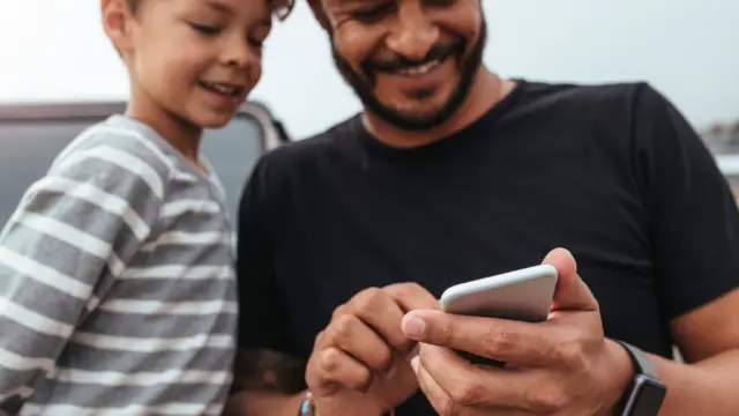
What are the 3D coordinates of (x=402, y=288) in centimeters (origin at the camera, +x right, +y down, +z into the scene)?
(3, 8, 67)

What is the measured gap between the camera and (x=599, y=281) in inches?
31.9

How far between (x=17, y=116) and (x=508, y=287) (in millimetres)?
1128

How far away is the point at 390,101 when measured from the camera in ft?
2.90

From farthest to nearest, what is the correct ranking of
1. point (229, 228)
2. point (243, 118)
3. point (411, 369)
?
point (243, 118) → point (229, 228) → point (411, 369)

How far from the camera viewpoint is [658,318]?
2.71 ft

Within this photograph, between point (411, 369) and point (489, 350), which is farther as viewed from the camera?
point (411, 369)

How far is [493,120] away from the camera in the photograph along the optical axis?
2.91 feet

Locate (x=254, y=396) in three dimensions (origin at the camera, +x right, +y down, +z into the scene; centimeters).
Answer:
(-14, 24, 90)

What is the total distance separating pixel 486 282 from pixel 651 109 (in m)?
0.48

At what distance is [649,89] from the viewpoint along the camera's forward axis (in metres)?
0.86

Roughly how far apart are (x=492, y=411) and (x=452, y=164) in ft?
1.28

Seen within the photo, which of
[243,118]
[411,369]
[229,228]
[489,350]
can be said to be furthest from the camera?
[243,118]

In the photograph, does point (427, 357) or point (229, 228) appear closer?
point (427, 357)

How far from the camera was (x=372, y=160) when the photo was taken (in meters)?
0.93

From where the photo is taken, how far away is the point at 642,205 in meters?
0.82

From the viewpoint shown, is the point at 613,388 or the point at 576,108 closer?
the point at 613,388

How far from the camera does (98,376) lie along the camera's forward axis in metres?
0.70

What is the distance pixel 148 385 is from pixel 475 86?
52cm

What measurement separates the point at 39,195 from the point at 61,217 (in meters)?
0.04

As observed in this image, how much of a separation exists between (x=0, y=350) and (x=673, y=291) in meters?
0.69

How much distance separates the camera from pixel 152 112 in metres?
0.81

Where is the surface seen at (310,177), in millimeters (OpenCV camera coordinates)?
(-79, -41, 958)
